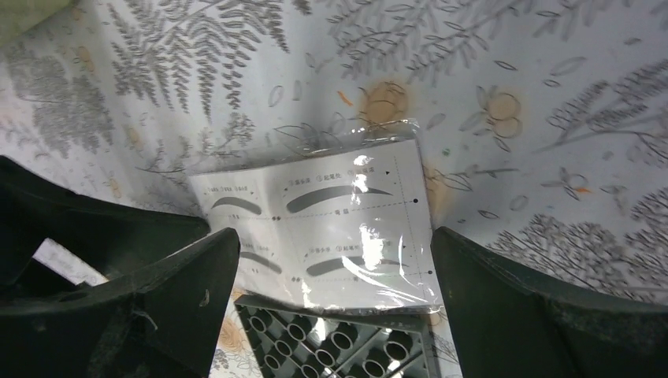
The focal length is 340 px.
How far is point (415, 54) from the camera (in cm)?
12.8
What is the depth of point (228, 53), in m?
0.17
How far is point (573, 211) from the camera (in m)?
0.12
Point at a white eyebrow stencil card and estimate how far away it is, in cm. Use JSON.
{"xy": [325, 214], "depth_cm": 16.5}
